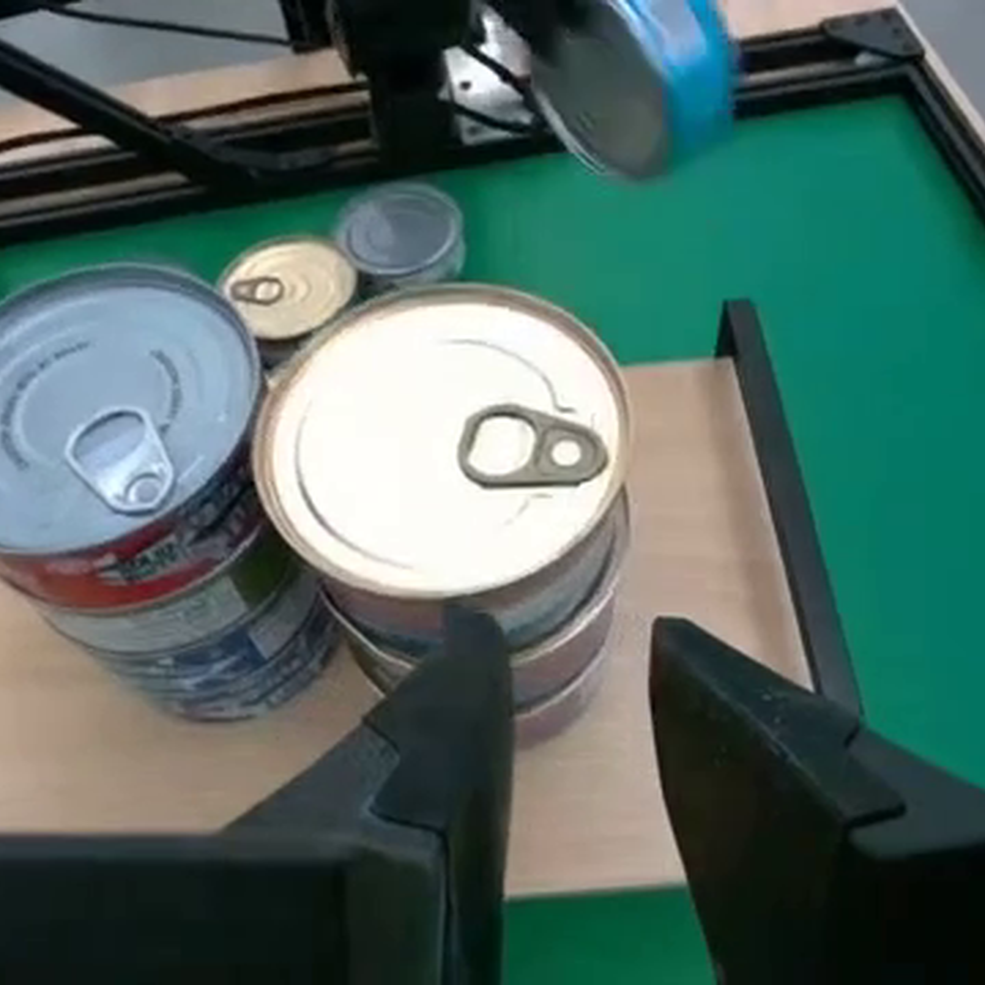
Compared with the fingertips, the tin located at 83,406 sits off to the side by 4.4 in to the left.
The axial distance from the jaws to the tin located at 83,406 is 4.4 in.
